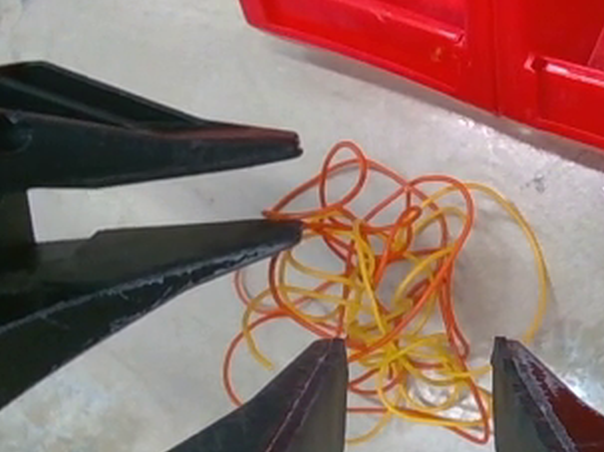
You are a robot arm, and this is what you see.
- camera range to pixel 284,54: 354 millimeters
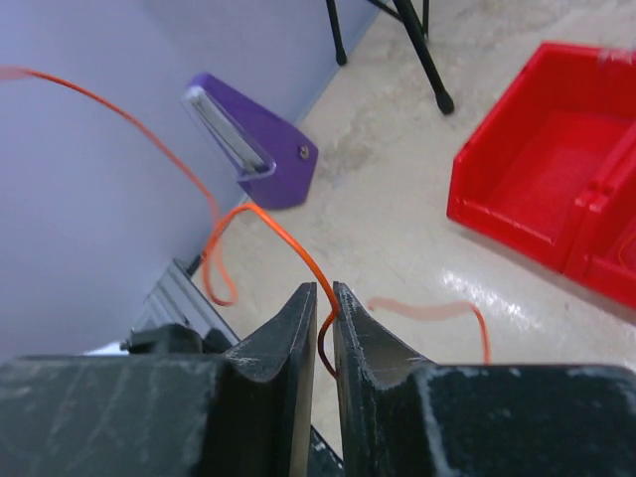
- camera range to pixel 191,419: 33 millimeters
